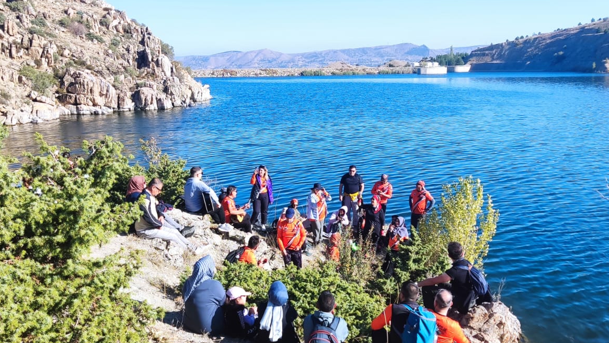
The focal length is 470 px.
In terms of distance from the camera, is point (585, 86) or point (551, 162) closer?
point (551, 162)

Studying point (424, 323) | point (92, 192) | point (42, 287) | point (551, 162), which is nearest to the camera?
point (42, 287)

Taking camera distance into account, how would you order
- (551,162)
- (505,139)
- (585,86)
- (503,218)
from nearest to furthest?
(503,218), (551,162), (505,139), (585,86)

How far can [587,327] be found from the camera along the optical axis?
10.6 metres

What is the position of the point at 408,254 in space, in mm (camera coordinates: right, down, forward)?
(2187, 1744, 9780)

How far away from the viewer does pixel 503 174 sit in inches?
920

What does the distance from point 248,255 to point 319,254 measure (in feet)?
12.7

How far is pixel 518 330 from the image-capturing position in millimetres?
9157

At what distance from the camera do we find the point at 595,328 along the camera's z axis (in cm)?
1057

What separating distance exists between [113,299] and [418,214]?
9.52 m

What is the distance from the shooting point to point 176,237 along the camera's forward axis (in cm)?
1085

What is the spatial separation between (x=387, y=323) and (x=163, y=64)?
233 feet

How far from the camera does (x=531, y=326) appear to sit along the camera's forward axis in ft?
35.2

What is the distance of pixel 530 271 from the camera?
43.3 feet

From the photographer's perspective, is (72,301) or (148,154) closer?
(72,301)

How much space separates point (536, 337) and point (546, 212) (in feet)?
28.8

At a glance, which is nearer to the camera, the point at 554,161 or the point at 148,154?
the point at 148,154

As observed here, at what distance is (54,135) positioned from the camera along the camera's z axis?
3942 centimetres

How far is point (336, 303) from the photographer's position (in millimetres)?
7285

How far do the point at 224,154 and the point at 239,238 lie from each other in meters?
18.3

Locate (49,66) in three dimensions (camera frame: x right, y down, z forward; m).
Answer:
(-31.38, -12.81, 57.59)

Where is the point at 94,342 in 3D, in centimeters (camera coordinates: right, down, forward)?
(-192, 156, 417)

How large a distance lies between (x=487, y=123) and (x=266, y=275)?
36.0 metres
